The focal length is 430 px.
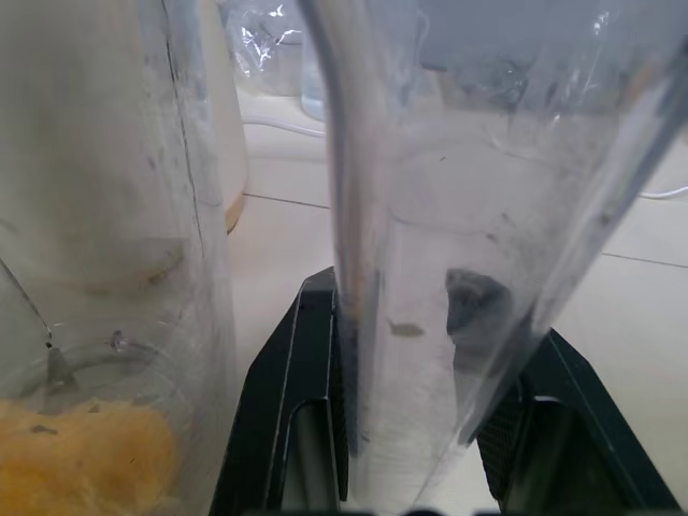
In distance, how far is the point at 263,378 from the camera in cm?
6.2

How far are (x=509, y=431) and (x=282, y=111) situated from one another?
39.6cm

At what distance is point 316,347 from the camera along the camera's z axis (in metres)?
0.066

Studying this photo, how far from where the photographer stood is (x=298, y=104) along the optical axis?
429 mm

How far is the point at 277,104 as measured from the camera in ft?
1.389

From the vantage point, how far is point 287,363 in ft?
0.209

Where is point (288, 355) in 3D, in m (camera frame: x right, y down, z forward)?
(-0.008, 0.015, 0.065)

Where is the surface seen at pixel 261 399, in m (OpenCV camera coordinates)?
(-0.011, 0.020, 0.060)

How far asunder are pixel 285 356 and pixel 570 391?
43 mm

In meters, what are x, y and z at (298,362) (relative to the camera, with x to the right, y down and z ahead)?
(-0.006, 0.016, 0.064)

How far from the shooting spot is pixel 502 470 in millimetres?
69

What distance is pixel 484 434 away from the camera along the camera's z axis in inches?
2.92

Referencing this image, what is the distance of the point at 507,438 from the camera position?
0.218 feet

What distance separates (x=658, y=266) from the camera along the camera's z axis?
292mm
